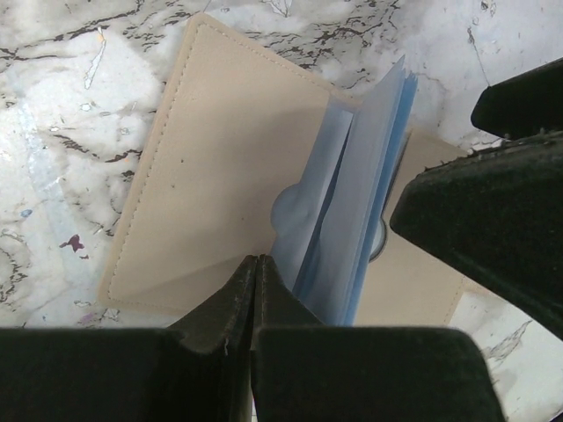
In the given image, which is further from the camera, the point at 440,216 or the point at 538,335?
the point at 538,335

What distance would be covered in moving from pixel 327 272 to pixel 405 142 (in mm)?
87

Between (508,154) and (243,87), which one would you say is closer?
(508,154)

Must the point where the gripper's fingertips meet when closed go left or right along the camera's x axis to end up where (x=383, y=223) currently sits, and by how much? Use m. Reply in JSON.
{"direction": "right", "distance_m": 0.055}

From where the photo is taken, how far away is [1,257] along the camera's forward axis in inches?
4.75

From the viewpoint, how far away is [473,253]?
0.071m

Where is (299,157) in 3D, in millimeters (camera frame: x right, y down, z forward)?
(7, -22, 155)

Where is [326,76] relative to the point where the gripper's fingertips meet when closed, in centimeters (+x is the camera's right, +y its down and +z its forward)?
(2.8, -7.6, 0.7)

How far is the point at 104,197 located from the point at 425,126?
5.58 inches

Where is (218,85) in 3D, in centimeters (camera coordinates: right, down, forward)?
(-2.3, -4.6, 14.0)

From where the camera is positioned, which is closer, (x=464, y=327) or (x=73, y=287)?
(x=73, y=287)

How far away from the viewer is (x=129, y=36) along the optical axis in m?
0.126

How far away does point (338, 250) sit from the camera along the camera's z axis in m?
0.114

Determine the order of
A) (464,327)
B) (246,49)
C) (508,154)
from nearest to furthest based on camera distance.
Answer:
(508,154) → (246,49) → (464,327)

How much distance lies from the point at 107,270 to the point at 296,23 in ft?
0.383

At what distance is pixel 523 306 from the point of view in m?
0.068

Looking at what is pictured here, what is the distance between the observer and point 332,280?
112 mm

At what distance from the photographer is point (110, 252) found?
0.133 m

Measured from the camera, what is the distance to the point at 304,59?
15.1 cm

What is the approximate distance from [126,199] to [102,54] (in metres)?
0.048

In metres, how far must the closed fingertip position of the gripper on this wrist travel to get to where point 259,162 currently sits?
0.040

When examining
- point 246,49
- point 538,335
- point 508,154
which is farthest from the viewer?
point 538,335

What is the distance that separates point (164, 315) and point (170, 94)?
82 millimetres

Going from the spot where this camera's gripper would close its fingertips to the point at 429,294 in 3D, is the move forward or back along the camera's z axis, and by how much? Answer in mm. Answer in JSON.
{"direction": "forward", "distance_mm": 41}

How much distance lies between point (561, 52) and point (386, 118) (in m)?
0.176

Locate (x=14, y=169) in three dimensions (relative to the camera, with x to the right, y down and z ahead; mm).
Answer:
(-85, -13, 119)

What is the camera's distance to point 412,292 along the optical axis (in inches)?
7.28
